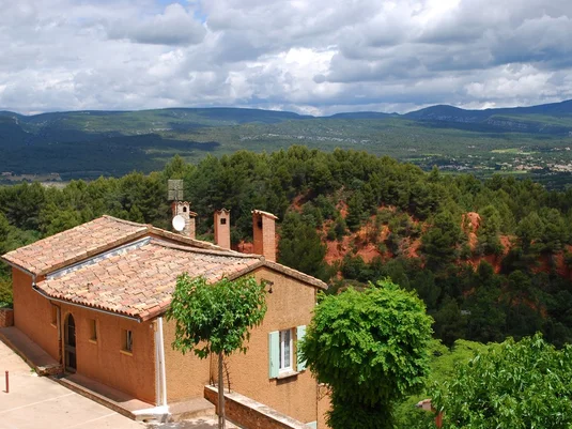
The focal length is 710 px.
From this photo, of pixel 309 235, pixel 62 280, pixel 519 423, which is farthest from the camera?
pixel 309 235

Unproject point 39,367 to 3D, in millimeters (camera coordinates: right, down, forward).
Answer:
(-6180, 3827, 17769)

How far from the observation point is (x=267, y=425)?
13.4 m

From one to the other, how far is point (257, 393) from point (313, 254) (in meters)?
30.0

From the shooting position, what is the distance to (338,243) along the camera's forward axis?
2199 inches

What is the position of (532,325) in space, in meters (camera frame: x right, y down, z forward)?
(14.87, 6.70, 42.37)

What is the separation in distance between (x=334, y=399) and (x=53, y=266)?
853 centimetres

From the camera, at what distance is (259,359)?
1604 cm

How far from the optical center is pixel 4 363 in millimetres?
18691

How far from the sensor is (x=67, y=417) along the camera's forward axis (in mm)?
14465

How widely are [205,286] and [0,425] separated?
222 inches

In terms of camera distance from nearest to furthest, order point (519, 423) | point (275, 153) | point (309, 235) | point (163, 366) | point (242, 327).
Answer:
point (519, 423)
point (242, 327)
point (163, 366)
point (309, 235)
point (275, 153)

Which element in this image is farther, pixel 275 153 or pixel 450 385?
pixel 275 153

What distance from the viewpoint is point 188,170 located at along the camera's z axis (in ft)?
199

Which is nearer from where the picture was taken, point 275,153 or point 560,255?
point 560,255

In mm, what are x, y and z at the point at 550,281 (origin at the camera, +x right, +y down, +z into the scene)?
(19712, 5028, 52500)

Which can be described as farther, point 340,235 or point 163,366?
point 340,235

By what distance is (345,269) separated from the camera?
5220 cm

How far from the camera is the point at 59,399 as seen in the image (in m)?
15.6

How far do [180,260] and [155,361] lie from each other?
3.54 metres

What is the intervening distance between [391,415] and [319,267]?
31.9m

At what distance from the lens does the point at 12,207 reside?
54.2 metres

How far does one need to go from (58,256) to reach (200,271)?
16.8ft
